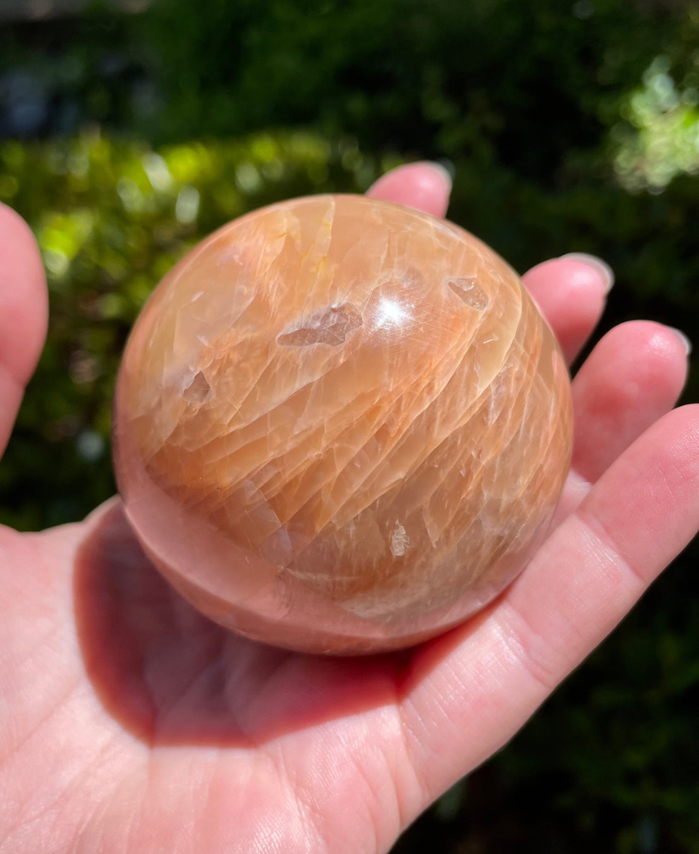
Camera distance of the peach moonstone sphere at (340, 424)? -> About 15.6 cm
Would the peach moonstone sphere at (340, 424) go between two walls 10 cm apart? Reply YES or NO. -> YES
